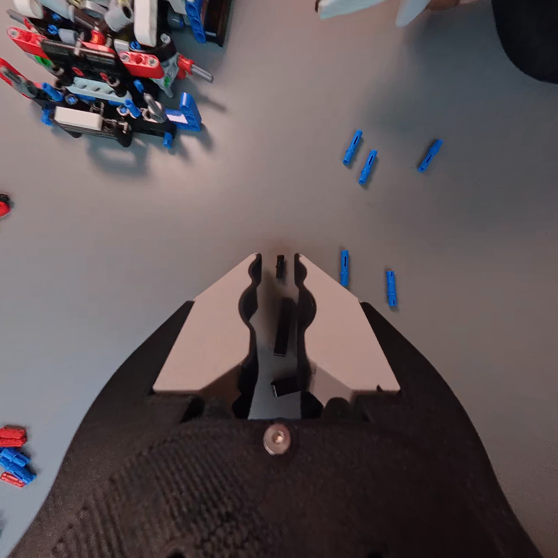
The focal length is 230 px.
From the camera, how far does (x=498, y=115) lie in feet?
0.562

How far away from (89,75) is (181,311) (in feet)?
0.534

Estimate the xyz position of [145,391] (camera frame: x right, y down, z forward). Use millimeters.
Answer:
(-36, 30, 63)

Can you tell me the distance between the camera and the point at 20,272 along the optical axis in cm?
15.7

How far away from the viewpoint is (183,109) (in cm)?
14.5

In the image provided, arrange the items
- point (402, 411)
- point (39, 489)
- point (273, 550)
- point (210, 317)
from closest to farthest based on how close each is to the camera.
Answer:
point (273, 550), point (402, 411), point (210, 317), point (39, 489)

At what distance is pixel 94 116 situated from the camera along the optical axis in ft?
0.445

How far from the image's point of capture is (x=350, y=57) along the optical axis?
0.557 feet

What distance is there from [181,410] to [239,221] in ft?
0.420

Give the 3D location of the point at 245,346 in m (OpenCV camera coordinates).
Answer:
(-0.011, 0.022, 0.076)

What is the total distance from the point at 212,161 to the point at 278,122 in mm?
55

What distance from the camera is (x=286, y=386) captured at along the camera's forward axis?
15.4 centimetres

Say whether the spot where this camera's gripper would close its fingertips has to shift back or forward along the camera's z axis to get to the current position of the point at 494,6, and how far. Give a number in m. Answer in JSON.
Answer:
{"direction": "forward", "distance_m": 0.019}

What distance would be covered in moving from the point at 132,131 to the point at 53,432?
0.669 ft

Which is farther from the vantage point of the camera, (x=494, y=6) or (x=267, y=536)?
(x=494, y=6)

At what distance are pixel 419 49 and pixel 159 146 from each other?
0.659 ft

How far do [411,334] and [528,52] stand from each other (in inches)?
8.39

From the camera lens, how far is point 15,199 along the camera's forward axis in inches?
6.26

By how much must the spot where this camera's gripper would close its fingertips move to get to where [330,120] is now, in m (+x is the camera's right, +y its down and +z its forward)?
(0.037, -0.099, 0.015)

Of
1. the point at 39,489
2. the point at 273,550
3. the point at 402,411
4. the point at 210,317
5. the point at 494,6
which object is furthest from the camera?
the point at 494,6

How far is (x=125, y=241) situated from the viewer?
0.527 ft

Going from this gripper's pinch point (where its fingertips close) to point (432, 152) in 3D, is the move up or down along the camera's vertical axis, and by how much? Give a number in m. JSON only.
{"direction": "up", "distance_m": 0.074}

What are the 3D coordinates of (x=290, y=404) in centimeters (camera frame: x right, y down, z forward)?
(0.8, 8.5, 15.9)

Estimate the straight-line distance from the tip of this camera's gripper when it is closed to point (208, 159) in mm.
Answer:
86

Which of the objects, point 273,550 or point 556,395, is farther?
point 556,395

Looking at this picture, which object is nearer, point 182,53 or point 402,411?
point 402,411

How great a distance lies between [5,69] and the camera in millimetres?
130
